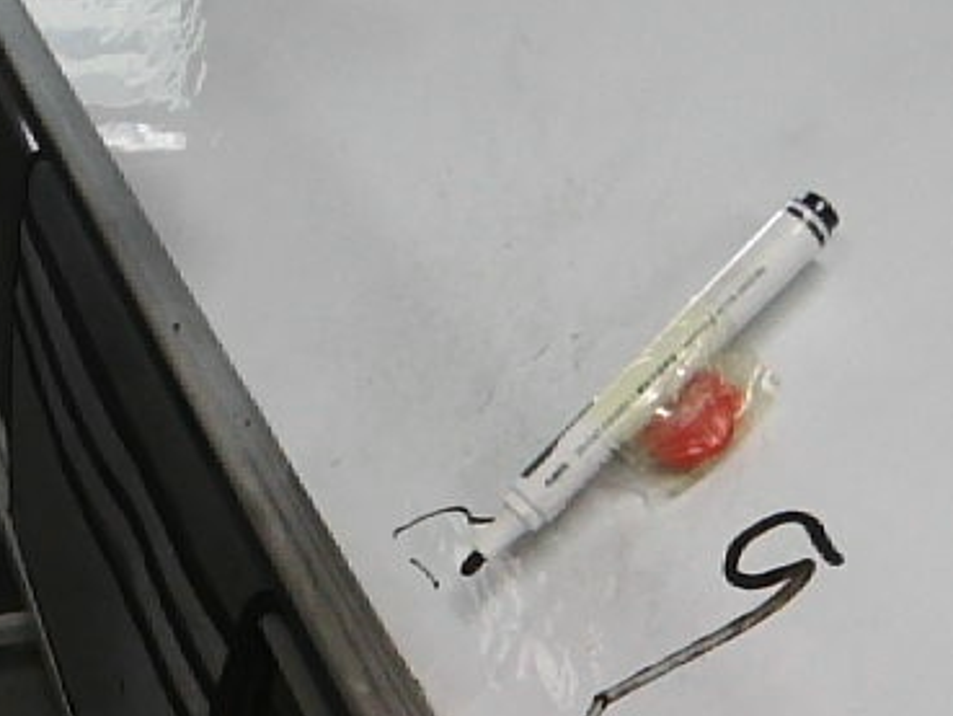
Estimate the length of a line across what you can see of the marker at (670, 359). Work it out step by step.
Real span ≈ 14.8 cm
Endpoints: (461, 569), (828, 202)
Span in pixels = √((828 - 461)² + (569 - 202)²) = 519 px
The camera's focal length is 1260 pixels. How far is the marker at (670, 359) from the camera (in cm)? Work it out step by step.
Depth = focal length · real span / span in pixels = 1260 · 14.8 / 519 = 35.9 cm
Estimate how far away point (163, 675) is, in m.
0.654
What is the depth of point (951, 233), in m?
0.342
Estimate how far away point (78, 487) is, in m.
0.763
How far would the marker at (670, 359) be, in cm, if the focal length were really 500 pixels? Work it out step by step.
Depth = focal length · real span / span in pixels = 500 · 14.8 / 519 = 14.3 cm
